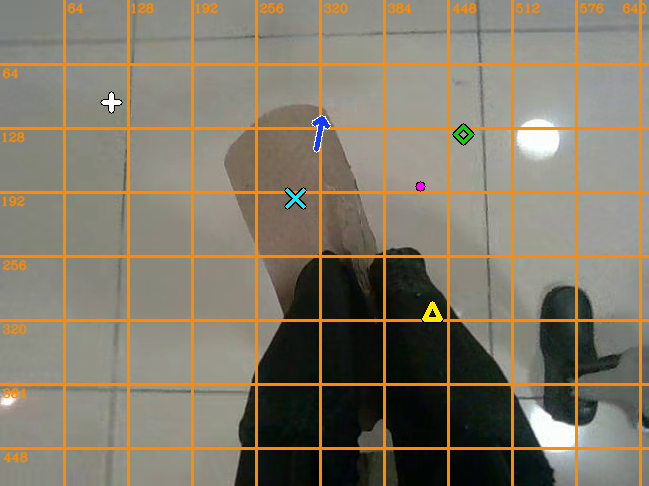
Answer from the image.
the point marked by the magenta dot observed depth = 55.0 centimeters
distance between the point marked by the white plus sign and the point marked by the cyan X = 59.6 centimeters
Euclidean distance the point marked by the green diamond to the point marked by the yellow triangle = 53.7 centimeters
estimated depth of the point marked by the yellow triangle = 7.0 centimeters
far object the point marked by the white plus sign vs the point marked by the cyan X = the point marked by the white plus sign
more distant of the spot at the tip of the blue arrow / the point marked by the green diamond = the point marked by the green diamond
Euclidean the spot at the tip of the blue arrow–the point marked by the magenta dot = 45.2 centimeters
